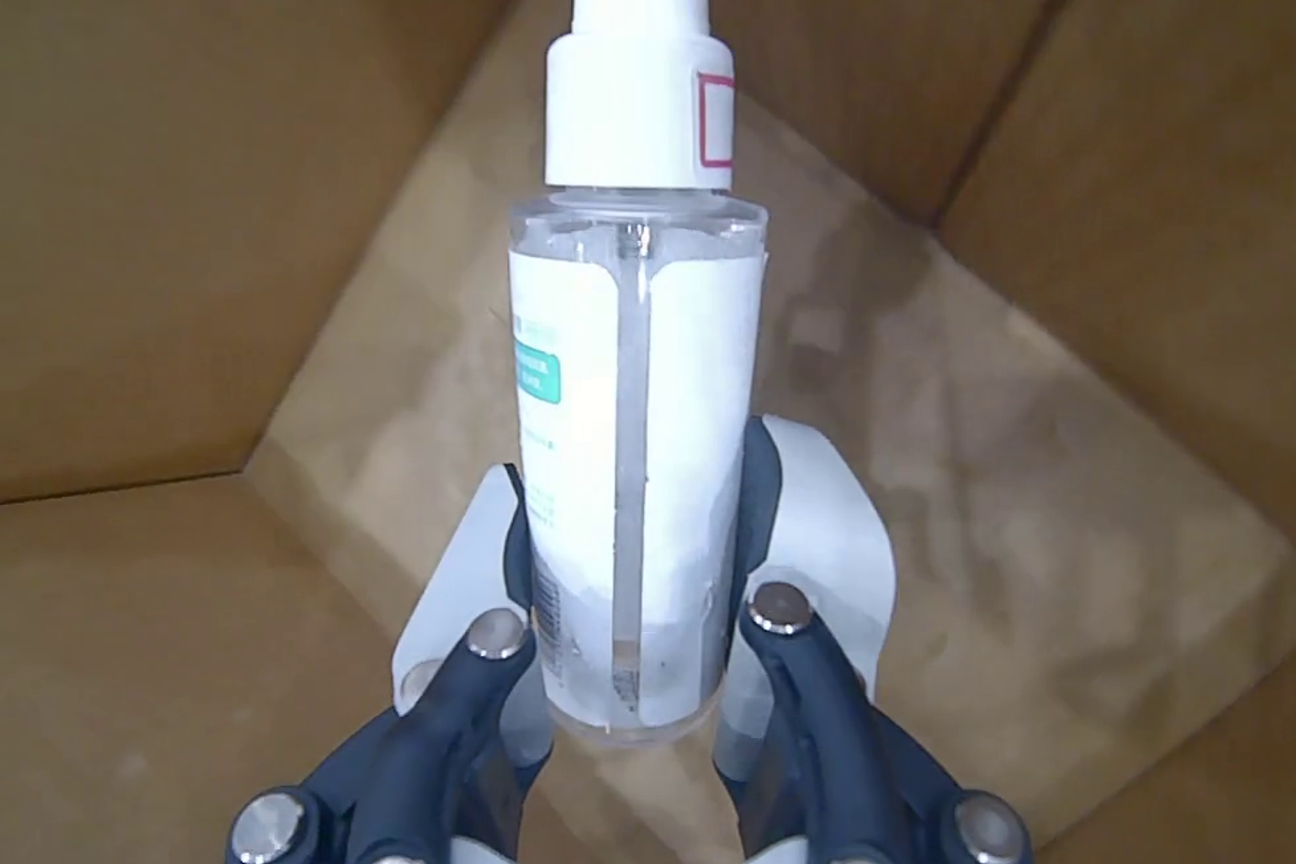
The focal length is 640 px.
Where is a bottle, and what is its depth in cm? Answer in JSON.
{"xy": [639, 268], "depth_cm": 7.9}
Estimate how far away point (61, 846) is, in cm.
13.0
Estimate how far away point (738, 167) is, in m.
0.183
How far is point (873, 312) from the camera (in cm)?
17.7
